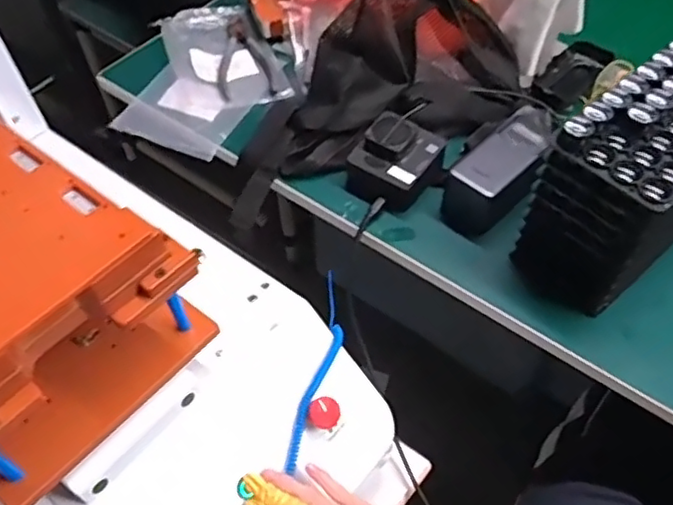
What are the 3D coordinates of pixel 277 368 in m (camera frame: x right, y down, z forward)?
(-0.052, 0.105, 0.544)

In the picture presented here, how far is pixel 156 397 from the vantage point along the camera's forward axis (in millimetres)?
483

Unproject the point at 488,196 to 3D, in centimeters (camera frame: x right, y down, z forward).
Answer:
(13.7, -4.8, 55.7)

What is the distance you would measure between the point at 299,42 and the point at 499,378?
0.73 meters

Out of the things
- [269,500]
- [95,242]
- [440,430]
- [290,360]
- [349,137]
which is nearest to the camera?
[95,242]

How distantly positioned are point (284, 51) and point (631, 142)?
0.43 m

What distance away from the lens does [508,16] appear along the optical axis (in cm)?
67.8

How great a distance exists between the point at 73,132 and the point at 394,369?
1.02m

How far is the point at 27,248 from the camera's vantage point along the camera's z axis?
0.39m

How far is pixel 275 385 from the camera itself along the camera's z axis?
1.773 feet

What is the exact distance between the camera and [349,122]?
0.65m

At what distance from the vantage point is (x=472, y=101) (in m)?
0.65

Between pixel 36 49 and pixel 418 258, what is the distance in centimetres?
130.2

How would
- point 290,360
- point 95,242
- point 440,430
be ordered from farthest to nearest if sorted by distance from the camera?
point 440,430 → point 290,360 → point 95,242

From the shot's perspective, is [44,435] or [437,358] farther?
[437,358]

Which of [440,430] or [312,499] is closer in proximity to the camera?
[312,499]

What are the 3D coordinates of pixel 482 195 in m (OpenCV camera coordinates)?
(0.133, -0.049, 0.559)

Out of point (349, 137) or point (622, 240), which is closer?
point (622, 240)

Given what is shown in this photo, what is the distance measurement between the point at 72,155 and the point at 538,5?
50.1cm

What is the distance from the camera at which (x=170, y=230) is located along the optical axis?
61.2 cm

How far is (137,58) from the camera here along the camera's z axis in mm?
727

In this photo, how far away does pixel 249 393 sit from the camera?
1.744ft

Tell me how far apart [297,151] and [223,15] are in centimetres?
25.1
